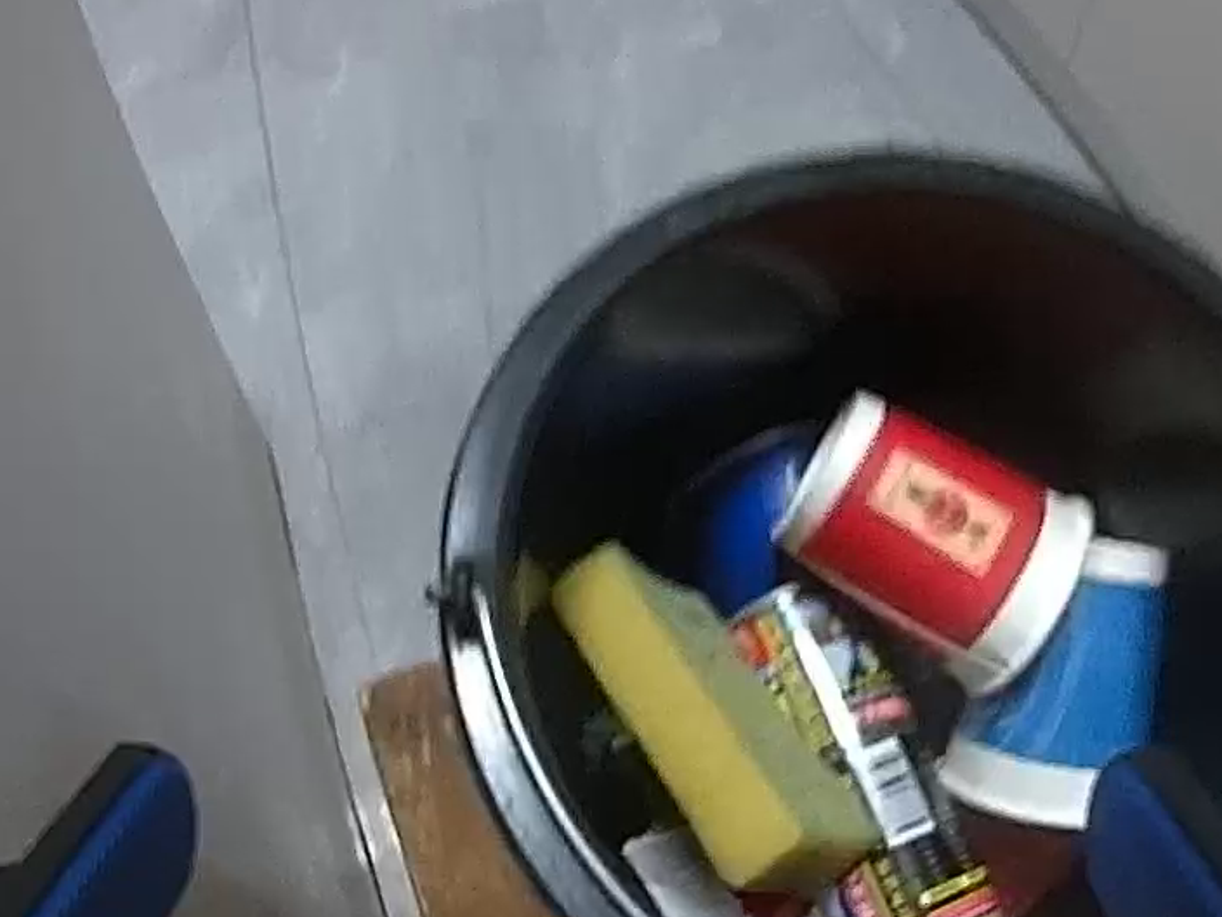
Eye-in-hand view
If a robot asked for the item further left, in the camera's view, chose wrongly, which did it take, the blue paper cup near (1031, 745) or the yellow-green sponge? The blue paper cup.
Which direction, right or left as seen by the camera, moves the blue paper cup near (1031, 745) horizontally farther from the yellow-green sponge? Right.
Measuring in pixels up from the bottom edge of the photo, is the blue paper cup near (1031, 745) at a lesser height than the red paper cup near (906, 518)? Yes.
